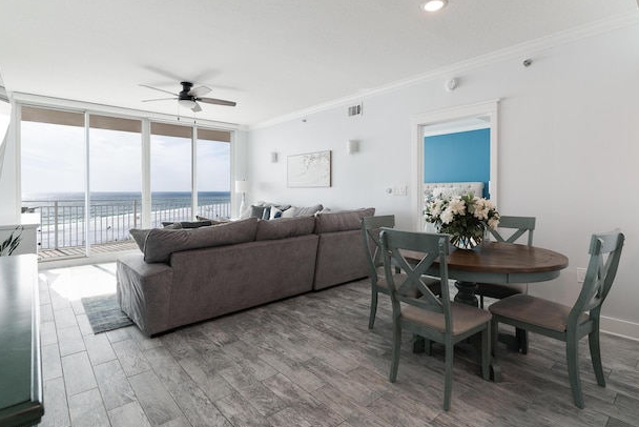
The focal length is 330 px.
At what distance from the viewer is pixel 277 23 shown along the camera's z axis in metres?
2.89

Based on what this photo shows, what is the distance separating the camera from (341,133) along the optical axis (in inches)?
214

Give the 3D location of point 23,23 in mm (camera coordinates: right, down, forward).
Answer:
(-2580, -1654, 2857)

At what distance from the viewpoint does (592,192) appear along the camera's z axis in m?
3.02

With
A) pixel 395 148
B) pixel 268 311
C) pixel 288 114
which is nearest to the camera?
pixel 268 311

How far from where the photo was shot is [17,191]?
502cm

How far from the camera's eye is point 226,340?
269cm

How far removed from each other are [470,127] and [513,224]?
404 cm

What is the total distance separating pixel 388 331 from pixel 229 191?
18.5 feet

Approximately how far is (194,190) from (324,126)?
10.2ft

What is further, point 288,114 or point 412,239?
point 288,114

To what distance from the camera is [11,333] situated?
2.21 ft

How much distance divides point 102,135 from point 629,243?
7.28m

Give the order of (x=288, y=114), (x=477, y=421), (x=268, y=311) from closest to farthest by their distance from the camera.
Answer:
(x=477, y=421), (x=268, y=311), (x=288, y=114)

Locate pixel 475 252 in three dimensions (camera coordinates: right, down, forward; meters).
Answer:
(1.13, 0.29, 2.42)

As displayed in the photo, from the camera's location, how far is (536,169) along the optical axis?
11.0 ft

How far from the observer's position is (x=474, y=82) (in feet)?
12.4

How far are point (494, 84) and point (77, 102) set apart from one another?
6.17 metres

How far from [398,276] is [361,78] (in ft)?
8.85

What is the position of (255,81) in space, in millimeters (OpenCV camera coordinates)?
(-855, -1771, 4432)

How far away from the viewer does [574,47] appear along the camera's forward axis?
308cm

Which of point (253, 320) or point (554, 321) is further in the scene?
point (253, 320)

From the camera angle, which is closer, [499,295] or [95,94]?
[499,295]
